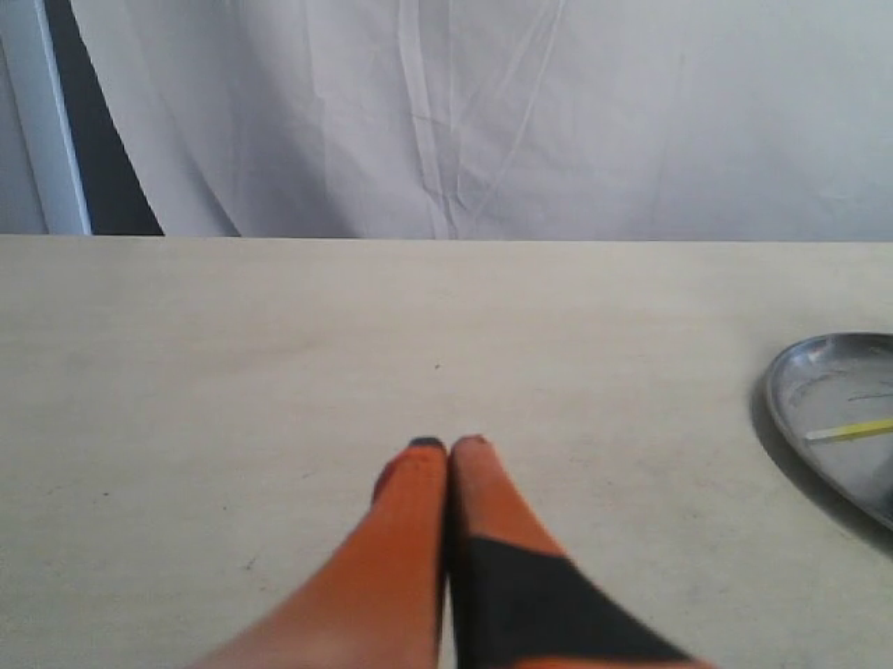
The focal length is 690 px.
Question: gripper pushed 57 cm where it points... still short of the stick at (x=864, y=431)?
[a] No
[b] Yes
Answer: a

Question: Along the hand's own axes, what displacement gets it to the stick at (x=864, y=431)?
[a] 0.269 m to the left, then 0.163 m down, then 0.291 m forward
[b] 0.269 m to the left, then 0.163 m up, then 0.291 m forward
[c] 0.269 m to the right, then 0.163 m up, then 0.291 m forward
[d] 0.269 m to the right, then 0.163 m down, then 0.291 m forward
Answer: d

